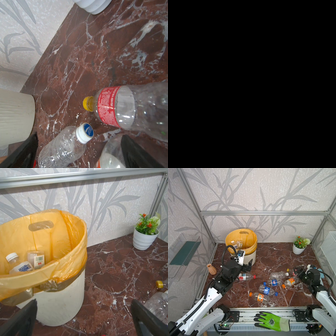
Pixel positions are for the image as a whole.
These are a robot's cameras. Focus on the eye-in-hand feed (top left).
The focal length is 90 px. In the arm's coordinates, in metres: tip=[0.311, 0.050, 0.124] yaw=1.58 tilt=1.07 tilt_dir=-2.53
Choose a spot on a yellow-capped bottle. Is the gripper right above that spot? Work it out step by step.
Yellow-capped bottle: at (136, 110)
Where the gripper would land: (123, 130)
Offset right in the picture ≈ 0.042 m
Offset up in the picture ≈ 0.026 m
Picture right, in the arm's axes = (cos(yaw), sin(yaw)) = (cos(1.58), sin(1.58)) = (-0.009, 1.000)
Picture up, in the arm's axes = (-sin(yaw), cos(yaw)) = (-1.000, -0.009)
Move = offset right · picture right + offset up · picture up = 0.042 · (-0.009, 1.000) + 0.026 · (-1.000, -0.009) = (-0.026, 0.042) m
New position = tip + move = (0.311, 0.050) + (-0.026, 0.042) = (0.285, 0.092) m
Length of the move = √((-0.026)² + 0.042²) = 0.049 m
Lined up (within 0.02 m)? 0.049 ≥ 0.02, so no
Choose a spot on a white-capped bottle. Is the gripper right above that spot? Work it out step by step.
White-capped bottle: at (63, 146)
Where the gripper would land: (123, 130)
Offset right in the picture ≈ -0.100 m
Offset up in the picture ≈ -0.031 m
Picture right, in the arm's axes = (cos(yaw), sin(yaw)) = (cos(1.58), sin(1.58)) = (-0.009, 1.000)
Picture up, in the arm's axes = (-sin(yaw), cos(yaw)) = (-1.000, -0.009)
Move = offset right · picture right + offset up · picture up = -0.100 · (-0.009, 1.000) + (-0.031) · (-1.000, -0.009) = (0.032, -0.100) m
New position = tip + move = (0.311, 0.050) + (0.032, -0.100) = (0.343, -0.050) m
Length of the move = √(0.032² + (-0.100)²) = 0.105 m
Lined up (within 0.02 m)? 0.105 ≥ 0.02, so no
